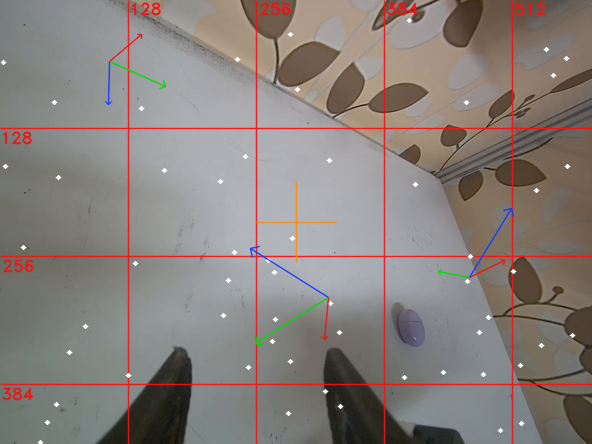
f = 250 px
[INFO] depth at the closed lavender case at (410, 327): 14 inches
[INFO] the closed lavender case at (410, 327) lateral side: right
